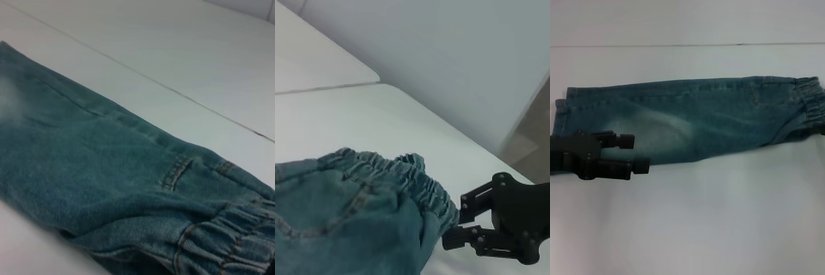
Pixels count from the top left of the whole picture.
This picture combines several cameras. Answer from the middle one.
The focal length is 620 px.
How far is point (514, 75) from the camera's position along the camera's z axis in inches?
34.88

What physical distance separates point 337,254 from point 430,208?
95mm

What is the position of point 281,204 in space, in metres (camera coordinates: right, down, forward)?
(-0.099, 0.051, 0.481)

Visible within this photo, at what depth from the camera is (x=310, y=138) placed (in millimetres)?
642

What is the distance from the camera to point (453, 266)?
1.834ft

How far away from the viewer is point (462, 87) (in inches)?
36.26

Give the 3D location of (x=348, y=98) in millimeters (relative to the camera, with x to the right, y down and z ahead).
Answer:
(-81, -50, 792)

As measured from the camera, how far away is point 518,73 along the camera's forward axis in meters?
0.88

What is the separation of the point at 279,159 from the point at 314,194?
3.62 inches

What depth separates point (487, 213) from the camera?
684 mm

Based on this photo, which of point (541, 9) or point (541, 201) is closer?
point (541, 201)

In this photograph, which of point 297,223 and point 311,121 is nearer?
point 297,223

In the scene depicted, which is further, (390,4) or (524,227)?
(390,4)

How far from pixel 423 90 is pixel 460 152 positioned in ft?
0.55

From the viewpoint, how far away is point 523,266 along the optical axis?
623 mm

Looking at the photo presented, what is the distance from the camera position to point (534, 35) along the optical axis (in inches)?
34.15

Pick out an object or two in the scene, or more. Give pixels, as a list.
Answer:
- waist (385,170)

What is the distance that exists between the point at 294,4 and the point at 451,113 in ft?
1.05
